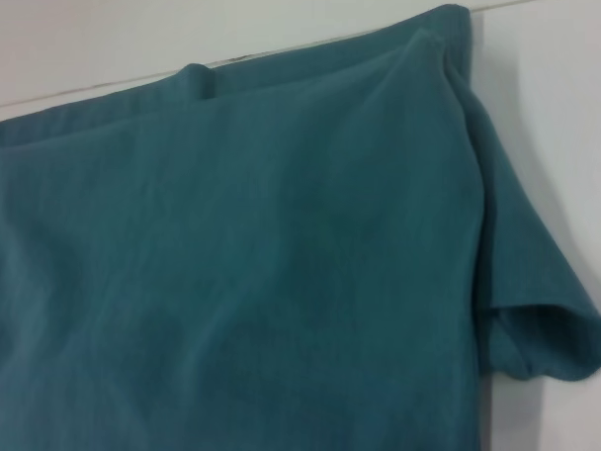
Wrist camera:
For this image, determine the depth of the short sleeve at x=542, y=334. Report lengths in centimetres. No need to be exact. Its depth is about 22 cm.
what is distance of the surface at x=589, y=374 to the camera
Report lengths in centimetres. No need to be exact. It's 21 cm away.
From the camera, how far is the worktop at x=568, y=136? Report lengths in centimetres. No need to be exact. Estimated at 26 cm.
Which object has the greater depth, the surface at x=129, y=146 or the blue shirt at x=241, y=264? That's the surface at x=129, y=146.
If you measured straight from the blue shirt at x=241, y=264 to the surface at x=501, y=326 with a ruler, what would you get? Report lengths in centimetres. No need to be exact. It comes to 12 cm.
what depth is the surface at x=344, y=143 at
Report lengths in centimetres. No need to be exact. Its depth is about 30 cm.
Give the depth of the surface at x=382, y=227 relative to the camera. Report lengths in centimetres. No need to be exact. It's roughly 27 cm from the lens.
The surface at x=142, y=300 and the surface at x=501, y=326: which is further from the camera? The more distant is the surface at x=142, y=300.
